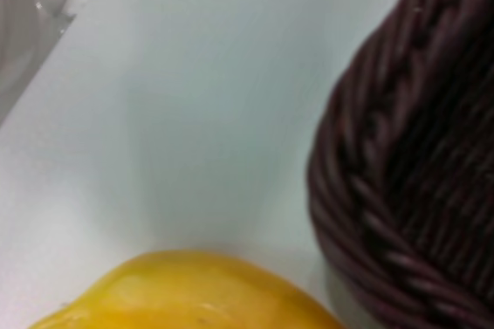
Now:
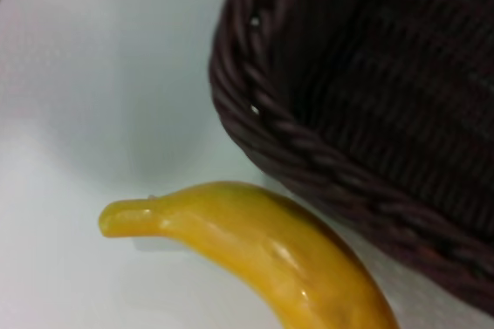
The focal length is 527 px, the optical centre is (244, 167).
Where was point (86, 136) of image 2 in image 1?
[128, 206]
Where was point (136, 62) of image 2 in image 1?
[191, 129]
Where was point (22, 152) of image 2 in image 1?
[55, 217]
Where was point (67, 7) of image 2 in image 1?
[123, 63]
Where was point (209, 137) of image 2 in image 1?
[264, 220]
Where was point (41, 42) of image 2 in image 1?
[91, 98]
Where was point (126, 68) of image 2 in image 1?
[179, 134]
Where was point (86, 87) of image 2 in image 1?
[134, 152]
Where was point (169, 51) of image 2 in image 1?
[228, 120]
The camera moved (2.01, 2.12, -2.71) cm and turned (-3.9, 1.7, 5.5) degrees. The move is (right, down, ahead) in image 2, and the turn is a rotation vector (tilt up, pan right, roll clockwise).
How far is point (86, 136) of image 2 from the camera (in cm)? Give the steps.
In image 1: (128, 206)
Lens distortion: small
With the camera's turn undone = (128, 206) rotated by (3.9, -1.7, -5.5) degrees = (115, 182)
Shift in y = 182 − 136 = 46 px
Pixels from centre = 182 − 167 = 15 px
Depth = (focal length × move down − pixels from centre × move ahead) / shift = (527 × 2.12 − 15 × (-2.71)) / 46 = (1117.24 − (-40.65)) / 46 = 1157.89 / 46 = 25.2 cm
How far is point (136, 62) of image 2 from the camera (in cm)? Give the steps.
In image 1: (191, 129)
Lens distortion: small
With the camera's turn undone = (191, 129) rotated by (3.9, -1.7, -5.5) degrees = (170, 99)
Shift in y = 99 − 62 = 37 px
Pixels from centre = 99 − 167 = -68 px
Depth = (focal length × move down − pixels from centre × move ahead) / shift = (527 × 2.12 − (-68) × (-2.71)) / 37 = (1117.24 − 184.28) / 37 = 932.96 / 37 = 25.2 cm
